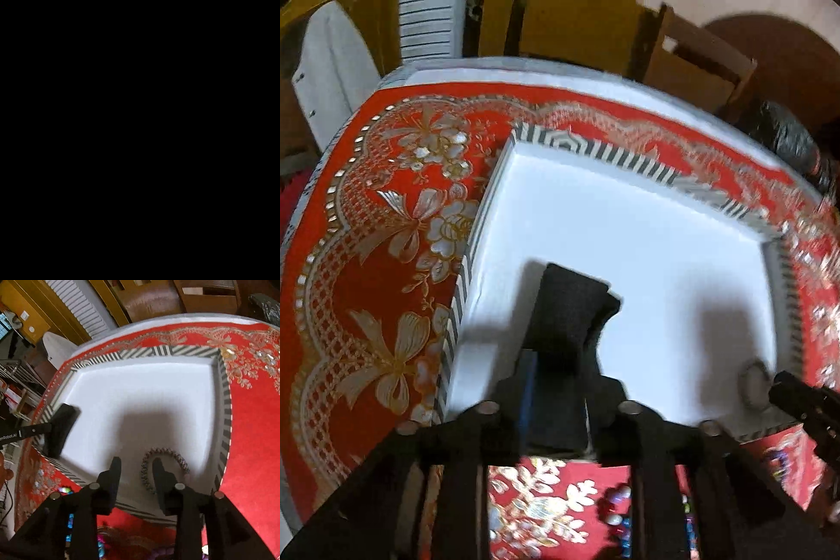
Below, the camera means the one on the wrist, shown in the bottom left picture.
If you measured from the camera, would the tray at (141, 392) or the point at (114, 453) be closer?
The point at (114, 453), I think.

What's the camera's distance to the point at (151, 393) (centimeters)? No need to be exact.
The point at (151, 393) sits about 20 centimeters away.

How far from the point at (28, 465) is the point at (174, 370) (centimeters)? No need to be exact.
The distance is about 42 centimeters.

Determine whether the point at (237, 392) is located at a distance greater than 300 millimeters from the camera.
nope

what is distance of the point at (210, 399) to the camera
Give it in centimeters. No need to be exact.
The depth is 16 centimeters.

